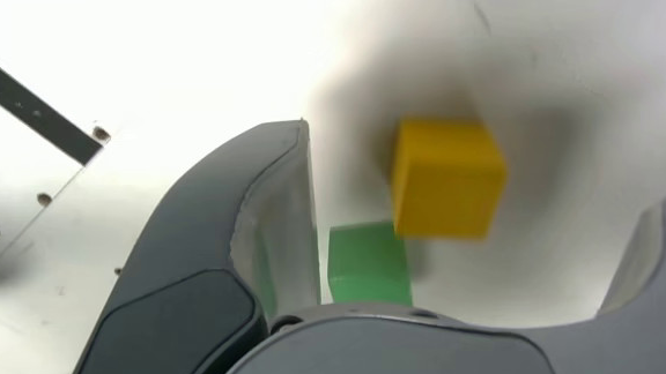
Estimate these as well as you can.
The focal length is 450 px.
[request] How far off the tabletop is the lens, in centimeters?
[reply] 19.6 centimeters
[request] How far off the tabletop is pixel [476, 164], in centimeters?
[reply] 3.9 centimeters
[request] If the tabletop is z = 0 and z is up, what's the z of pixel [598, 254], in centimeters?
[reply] 0.0 centimeters
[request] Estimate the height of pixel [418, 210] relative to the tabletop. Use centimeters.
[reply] 3.9 centimeters
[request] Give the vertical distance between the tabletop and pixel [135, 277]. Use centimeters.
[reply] 14.5 centimeters
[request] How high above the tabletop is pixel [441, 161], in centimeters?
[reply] 3.8 centimeters
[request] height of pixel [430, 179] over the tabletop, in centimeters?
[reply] 3.9 centimeters
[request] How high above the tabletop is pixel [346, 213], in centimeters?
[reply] 0.0 centimeters
